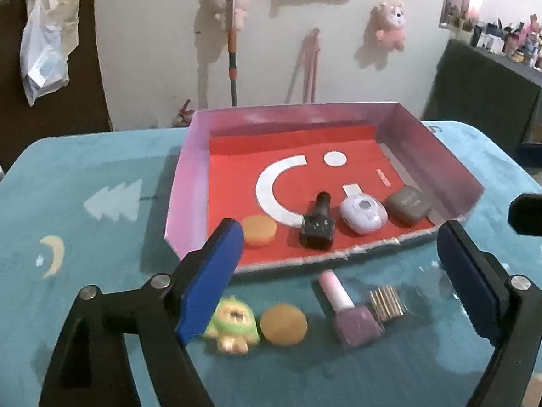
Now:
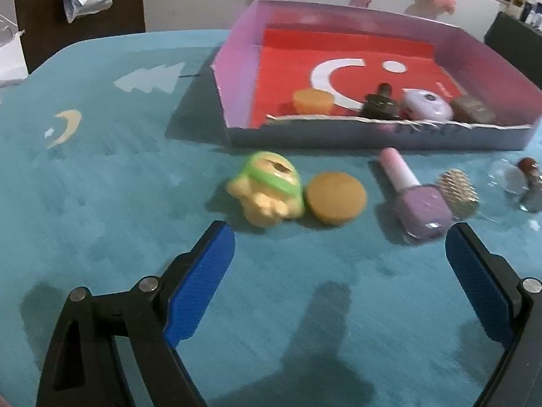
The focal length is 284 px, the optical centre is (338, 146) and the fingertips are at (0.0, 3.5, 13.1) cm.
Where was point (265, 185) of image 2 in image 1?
[227, 332]
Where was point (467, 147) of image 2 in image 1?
[401, 247]
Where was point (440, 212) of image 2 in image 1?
[370, 331]
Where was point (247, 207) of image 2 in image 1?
[217, 347]
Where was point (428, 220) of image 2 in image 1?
[360, 339]
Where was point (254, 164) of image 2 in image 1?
[217, 316]
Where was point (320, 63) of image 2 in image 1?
[265, 168]
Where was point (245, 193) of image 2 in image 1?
[215, 338]
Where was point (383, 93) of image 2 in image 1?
[322, 206]
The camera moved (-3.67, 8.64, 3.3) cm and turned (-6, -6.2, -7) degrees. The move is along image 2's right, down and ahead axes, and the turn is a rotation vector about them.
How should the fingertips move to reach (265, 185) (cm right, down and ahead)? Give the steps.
In image 1: (227, 332)
Lens distortion: too large to triangulate
Depth by eye ~ 15.2 cm
Right of the camera = (x - centre x) * depth / focal length = (265 - 338) * 15.2 / 284 = -3.9 cm
Down from the camera = (y - centre y) * depth / focal length = (185 - 146) * 15.2 / 284 = 2.1 cm
Offset = (right, down, depth) - fingertips = (-3.9, 2.1, 15.2) - (0.0, 3.5, 13.1) = (-3.9, -1.4, 2.1) cm
Between the fingers? no
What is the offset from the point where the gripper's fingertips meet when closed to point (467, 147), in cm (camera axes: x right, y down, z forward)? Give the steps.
In image 1: (401, 247)
Lens distortion: too large to triangulate
Depth by eye ~ 25.4 cm
Right of the camera ~ 12.4 cm
Down from the camera ~ 0.1 cm
Offset = (right, down, depth) - fingertips = (12.4, 0.1, 25.4) - (0.0, 3.5, 13.1) = (12.4, -3.4, 12.3) cm
Between the fingers? no
